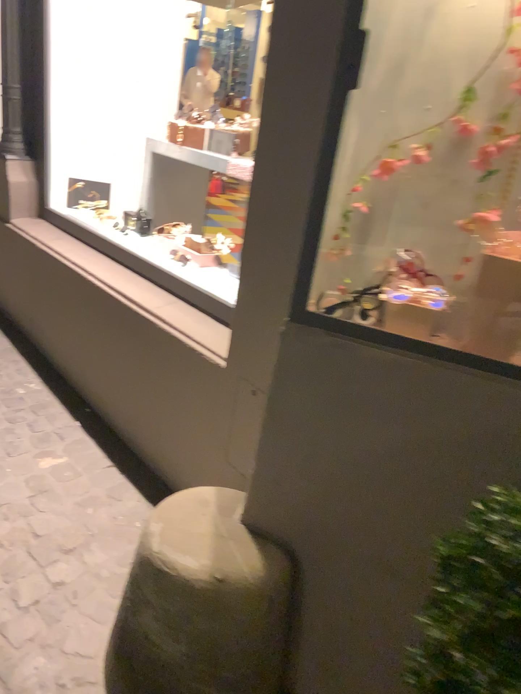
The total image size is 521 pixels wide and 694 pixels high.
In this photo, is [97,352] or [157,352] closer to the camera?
[157,352]

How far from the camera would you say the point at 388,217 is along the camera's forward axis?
120 centimetres

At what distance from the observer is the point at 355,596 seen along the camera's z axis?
4.25 ft

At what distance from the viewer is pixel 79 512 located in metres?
1.82

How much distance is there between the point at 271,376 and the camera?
4.05ft

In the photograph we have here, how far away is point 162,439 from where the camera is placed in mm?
2006

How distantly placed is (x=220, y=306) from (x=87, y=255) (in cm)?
87

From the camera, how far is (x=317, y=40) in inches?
47.9

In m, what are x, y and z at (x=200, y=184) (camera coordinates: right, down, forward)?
(-0.29, -0.76, 2.83)

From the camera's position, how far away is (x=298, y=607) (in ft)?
4.32

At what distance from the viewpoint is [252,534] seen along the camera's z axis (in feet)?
4.29

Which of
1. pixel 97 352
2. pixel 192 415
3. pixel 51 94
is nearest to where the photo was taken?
pixel 192 415

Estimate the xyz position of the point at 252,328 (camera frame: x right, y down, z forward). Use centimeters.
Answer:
(-2, -3, 156)

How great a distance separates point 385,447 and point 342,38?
32.5 inches

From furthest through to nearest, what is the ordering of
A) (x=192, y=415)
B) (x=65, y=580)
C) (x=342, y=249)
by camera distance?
(x=192, y=415)
(x=65, y=580)
(x=342, y=249)

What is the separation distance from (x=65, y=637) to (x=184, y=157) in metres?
1.97

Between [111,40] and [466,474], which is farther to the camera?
[111,40]

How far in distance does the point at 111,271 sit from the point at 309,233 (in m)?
1.30

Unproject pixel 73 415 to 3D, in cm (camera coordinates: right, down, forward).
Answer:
(-75, 30, 232)

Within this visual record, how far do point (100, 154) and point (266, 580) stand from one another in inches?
95.1

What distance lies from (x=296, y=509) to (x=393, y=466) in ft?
0.83

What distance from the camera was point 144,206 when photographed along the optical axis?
3.03m
